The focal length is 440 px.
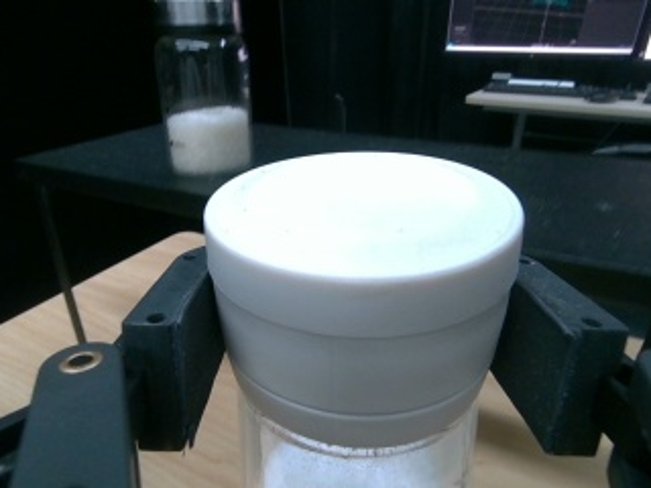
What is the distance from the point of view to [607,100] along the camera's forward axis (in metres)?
1.415

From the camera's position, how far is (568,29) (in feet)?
5.420

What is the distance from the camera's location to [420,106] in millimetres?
2166

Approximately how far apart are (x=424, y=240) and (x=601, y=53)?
1.981 meters

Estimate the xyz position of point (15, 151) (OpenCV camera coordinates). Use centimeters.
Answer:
(-76.4, -22.8, 106.0)

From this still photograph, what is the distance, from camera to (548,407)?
76 millimetres

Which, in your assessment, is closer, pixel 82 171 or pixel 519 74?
pixel 82 171

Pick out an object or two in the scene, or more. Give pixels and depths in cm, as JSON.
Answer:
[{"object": "white cap", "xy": [361, 265], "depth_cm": 6.4}, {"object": "metal-lidded jar", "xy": [204, 92], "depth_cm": 25.9}]

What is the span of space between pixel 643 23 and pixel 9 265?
211.5 centimetres

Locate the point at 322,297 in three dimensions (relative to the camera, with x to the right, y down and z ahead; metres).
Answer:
(-0.001, 0.008, 0.064)

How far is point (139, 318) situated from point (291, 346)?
0.025 m

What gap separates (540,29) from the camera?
1690 millimetres

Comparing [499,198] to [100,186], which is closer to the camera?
[499,198]

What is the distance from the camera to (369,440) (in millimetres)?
76

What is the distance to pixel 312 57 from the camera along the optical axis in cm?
167.8

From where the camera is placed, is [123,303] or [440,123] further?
[440,123]

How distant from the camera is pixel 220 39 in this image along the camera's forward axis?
0.258 meters

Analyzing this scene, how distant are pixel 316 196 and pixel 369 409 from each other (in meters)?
0.039
